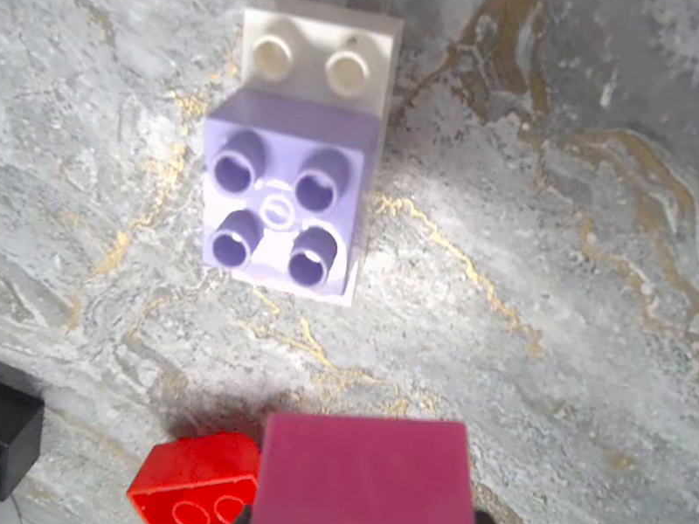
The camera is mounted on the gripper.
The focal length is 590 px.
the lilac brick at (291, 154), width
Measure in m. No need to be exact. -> around 0.03 metres
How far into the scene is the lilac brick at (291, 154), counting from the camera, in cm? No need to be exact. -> around 11 centimetres
